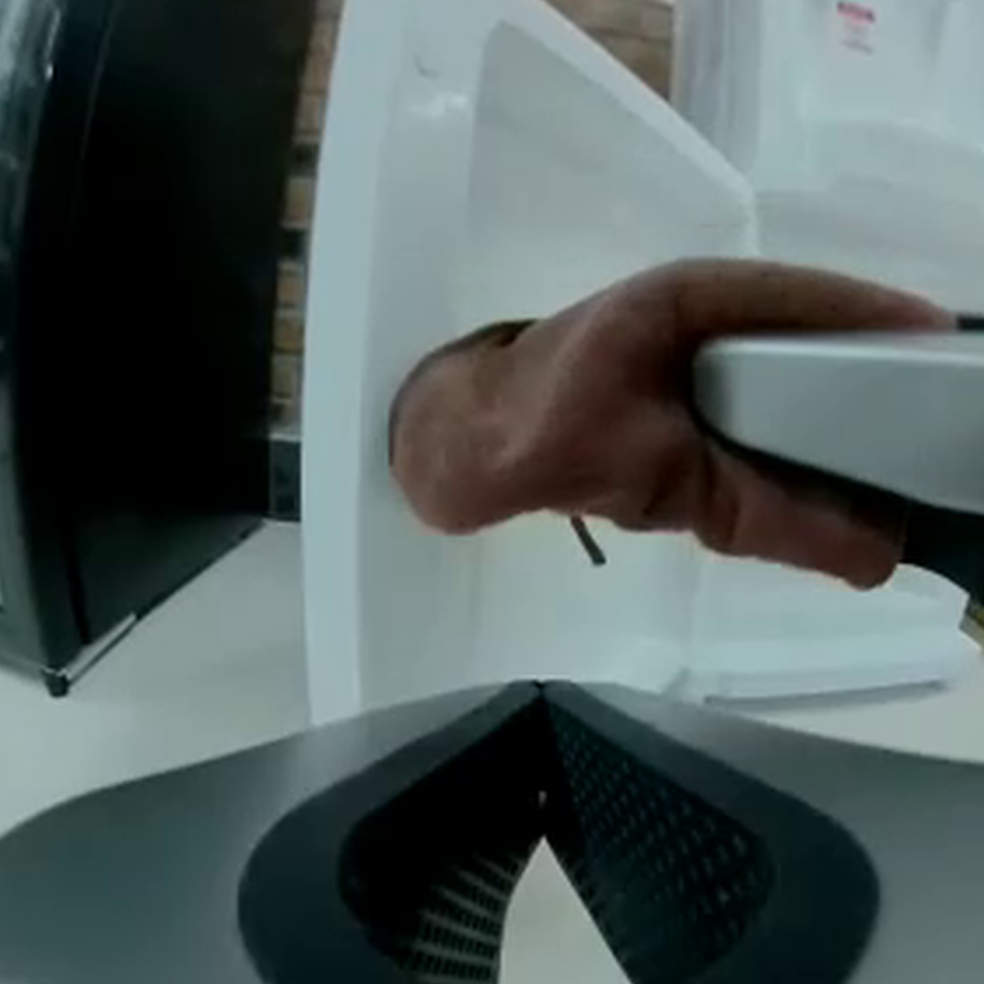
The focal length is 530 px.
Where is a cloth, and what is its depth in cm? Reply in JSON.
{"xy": [576, 446], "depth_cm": 12.9}
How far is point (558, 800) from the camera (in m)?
0.09
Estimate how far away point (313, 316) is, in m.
0.14
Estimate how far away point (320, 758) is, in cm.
7.2
